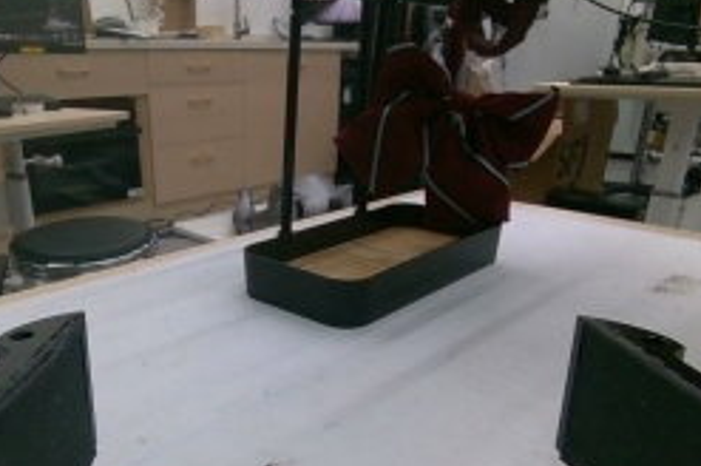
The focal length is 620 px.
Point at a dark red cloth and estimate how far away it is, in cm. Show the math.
Position in the image: (441, 140)
Edges: (368, 102), (515, 170)
Size in pixels = √((515 - 368)² + (170 - 102)²) = 162 px
Real size ≈ 12.0 cm
Depth = focal length · real size / size in pixels = 620 · 12.0 / 162 = 45.9 cm
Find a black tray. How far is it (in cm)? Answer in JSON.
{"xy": [339, 302], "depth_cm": 35.8}
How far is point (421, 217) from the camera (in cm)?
52.2
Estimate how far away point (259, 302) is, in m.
0.401
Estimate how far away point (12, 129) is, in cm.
140.8
